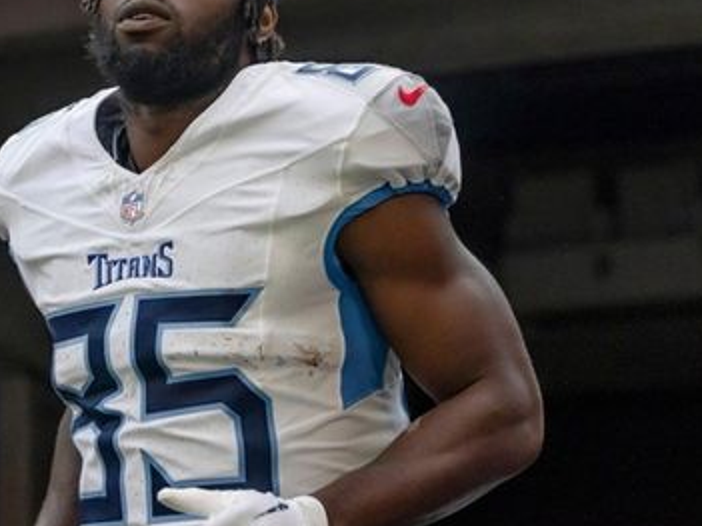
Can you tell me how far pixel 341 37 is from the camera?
45.7 feet

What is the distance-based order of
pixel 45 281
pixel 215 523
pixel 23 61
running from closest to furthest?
pixel 215 523 → pixel 45 281 → pixel 23 61

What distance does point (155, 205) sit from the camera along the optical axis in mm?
5156

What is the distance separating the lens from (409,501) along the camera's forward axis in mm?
4782

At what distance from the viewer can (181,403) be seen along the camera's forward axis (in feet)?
16.4

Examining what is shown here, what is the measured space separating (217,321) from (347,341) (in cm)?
15

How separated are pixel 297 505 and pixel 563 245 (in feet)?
42.7

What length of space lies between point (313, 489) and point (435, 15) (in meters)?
8.79

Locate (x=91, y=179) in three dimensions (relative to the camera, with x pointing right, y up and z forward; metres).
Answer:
(-0.29, 0.09, 5.35)

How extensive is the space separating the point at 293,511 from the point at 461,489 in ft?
0.97

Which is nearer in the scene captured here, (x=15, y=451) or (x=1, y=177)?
(x=1, y=177)

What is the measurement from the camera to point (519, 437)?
4903 millimetres

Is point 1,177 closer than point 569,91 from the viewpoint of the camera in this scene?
Yes

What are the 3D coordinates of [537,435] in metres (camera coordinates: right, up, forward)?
(0.19, -0.18, 4.97)

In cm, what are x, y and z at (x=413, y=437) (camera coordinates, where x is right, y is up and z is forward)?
(6, -18, 488)

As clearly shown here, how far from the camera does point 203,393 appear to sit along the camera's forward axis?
4978mm

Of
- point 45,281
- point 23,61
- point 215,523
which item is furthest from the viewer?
point 23,61

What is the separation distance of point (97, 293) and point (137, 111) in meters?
0.31

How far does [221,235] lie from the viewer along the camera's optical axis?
5.03 m

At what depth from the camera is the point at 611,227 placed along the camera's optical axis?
685 inches

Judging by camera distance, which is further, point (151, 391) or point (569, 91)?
point (569, 91)

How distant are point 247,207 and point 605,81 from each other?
10.6 metres

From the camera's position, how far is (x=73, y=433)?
5.43 meters
